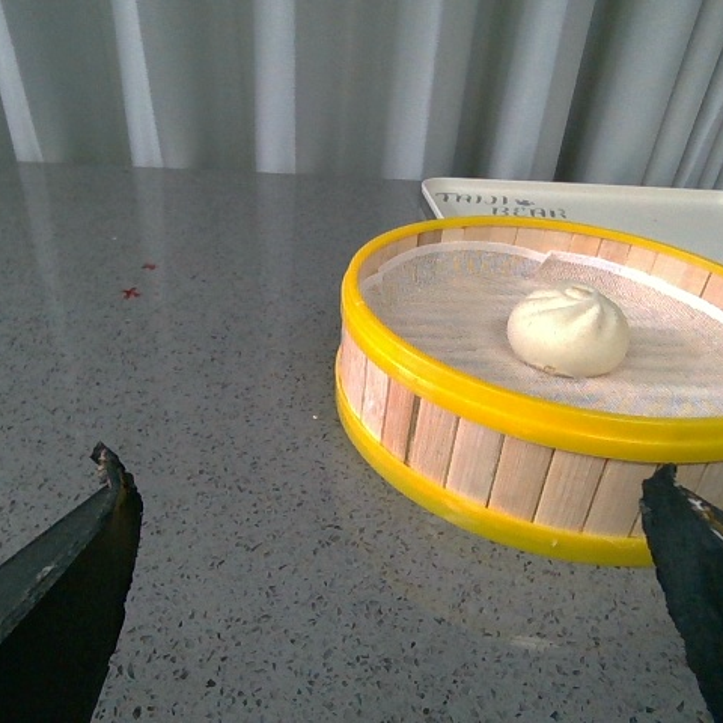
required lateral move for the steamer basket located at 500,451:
right
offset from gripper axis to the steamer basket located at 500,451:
5.3 cm right, 6.7 cm down
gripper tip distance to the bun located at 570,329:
21.5 cm
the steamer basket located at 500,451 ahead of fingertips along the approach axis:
9.9 cm
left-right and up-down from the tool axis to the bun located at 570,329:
10.5 cm right, 5.6 cm down
